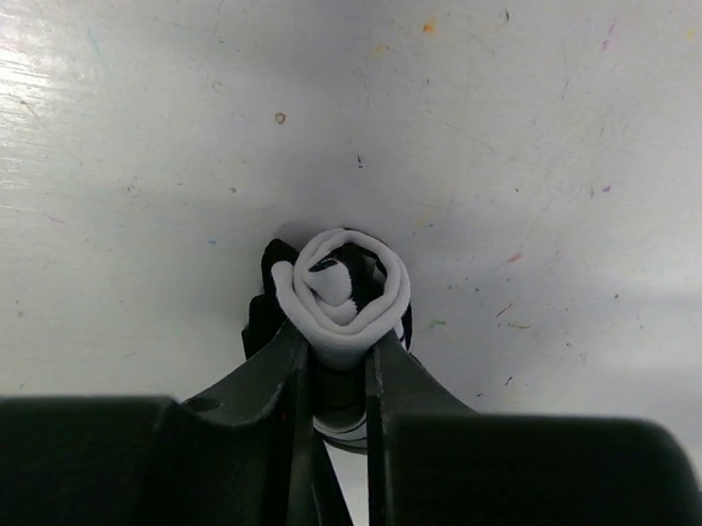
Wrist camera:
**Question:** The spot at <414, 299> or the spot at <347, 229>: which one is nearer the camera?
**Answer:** The spot at <347, 229>

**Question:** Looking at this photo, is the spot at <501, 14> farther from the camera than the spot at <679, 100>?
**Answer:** Nope

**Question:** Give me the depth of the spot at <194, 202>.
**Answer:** 127 millimeters

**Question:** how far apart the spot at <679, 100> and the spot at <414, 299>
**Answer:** 113 millimeters

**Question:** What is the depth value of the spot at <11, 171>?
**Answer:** 110 millimeters

